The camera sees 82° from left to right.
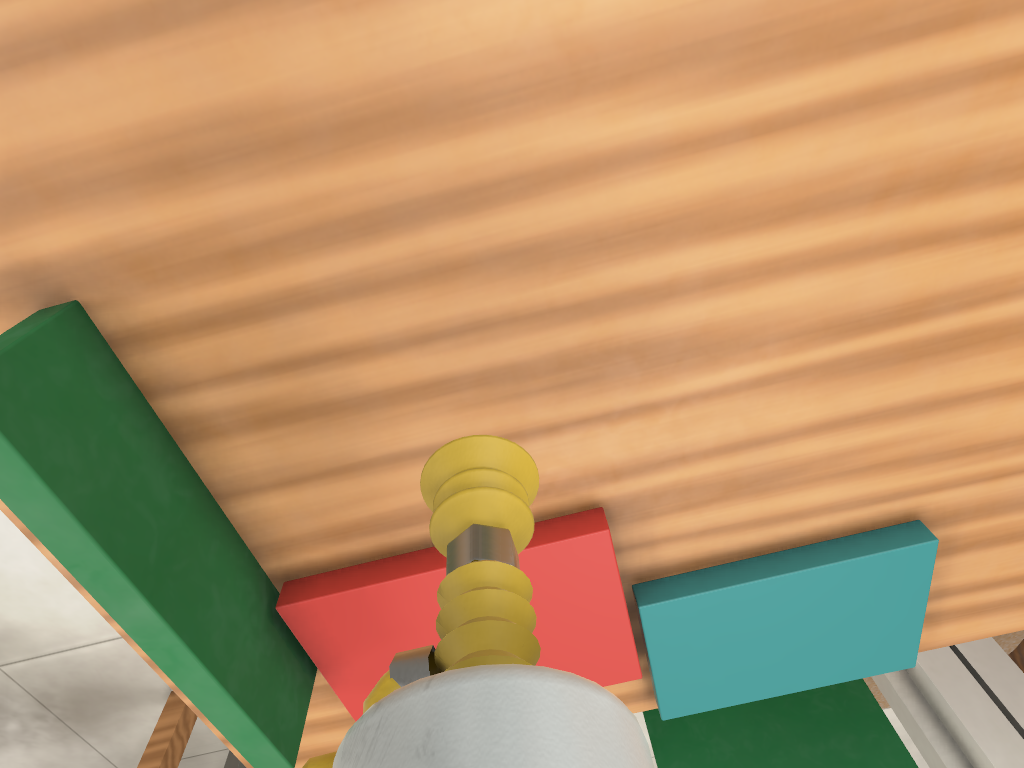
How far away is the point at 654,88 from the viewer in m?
0.351

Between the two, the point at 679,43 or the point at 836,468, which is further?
the point at 836,468

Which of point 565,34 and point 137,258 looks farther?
point 137,258

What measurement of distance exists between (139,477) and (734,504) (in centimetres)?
47.8

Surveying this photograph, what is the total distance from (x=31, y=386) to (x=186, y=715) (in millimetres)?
1769

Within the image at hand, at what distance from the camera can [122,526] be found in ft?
1.245

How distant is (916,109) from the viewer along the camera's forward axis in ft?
1.206

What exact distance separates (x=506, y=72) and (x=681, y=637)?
520mm

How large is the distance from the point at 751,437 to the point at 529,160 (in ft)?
0.962

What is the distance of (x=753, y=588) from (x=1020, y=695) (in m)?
0.881

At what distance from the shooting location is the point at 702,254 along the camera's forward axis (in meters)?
0.406

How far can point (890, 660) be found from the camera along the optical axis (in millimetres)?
623

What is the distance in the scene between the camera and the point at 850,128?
1.216 ft

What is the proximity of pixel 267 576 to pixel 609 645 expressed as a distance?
33.0 cm

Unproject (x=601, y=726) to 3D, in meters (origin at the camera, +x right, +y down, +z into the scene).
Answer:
(0.010, 0.037, 0.064)

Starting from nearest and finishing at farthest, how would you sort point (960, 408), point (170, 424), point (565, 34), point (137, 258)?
point (565, 34) → point (137, 258) → point (170, 424) → point (960, 408)

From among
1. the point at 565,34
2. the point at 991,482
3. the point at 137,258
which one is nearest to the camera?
the point at 565,34

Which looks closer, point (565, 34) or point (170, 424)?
point (565, 34)

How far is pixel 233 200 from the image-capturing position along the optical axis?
0.366 m

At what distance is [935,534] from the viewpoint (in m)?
0.569

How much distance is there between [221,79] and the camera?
0.332 metres

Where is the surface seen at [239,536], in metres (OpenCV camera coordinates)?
(-0.235, 0.131, 0.504)

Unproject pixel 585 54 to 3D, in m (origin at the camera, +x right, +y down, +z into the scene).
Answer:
(0.043, -0.191, 0.339)
